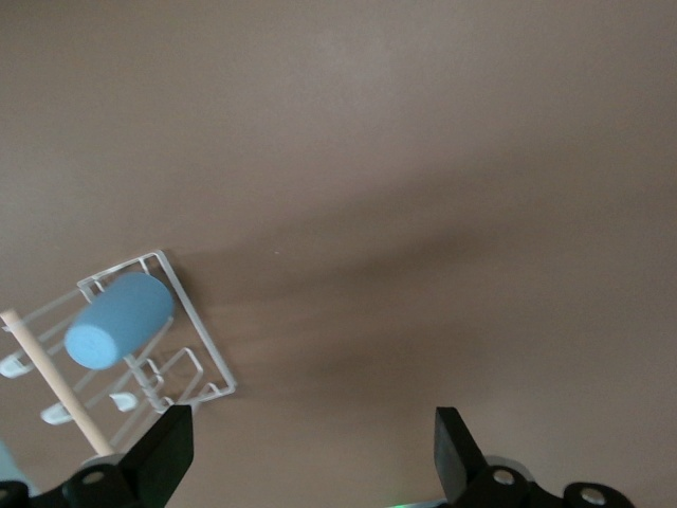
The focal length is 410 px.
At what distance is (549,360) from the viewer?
541mm

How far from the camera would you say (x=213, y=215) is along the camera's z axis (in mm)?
519

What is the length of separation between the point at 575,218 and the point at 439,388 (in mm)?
284

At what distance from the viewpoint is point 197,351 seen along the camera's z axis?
587 mm

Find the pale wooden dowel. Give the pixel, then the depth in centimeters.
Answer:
(59, 385), 41.5 centimeters

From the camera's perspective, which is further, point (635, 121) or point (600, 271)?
point (600, 271)

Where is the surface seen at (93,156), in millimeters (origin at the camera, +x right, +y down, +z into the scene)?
(-310, -128, 509)

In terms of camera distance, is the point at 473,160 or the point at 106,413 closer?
the point at 473,160

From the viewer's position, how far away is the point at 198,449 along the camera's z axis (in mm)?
651

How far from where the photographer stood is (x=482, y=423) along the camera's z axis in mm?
584

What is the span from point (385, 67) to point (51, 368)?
470 millimetres

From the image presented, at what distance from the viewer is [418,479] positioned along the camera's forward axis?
629 mm

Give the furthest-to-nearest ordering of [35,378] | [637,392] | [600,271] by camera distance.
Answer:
[35,378], [637,392], [600,271]

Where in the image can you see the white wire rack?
[204,325]

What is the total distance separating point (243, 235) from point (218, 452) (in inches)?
14.45

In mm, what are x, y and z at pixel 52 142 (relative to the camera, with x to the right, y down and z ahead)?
(-362, -145, 508)

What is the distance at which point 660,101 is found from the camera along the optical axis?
430mm

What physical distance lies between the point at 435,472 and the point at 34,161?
70.7 cm

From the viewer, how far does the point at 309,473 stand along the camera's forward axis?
645mm

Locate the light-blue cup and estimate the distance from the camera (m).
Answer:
(120, 321), 0.433 m
